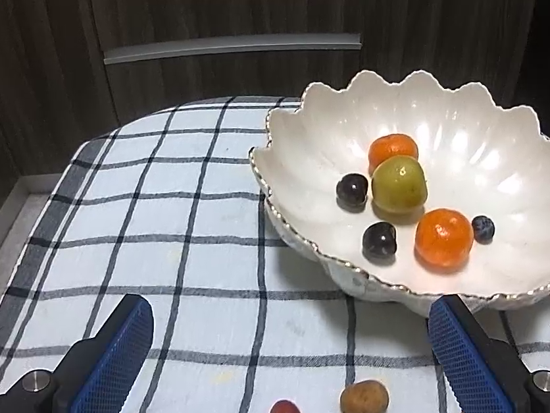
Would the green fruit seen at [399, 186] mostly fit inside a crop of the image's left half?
no

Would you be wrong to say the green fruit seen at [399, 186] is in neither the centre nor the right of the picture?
yes

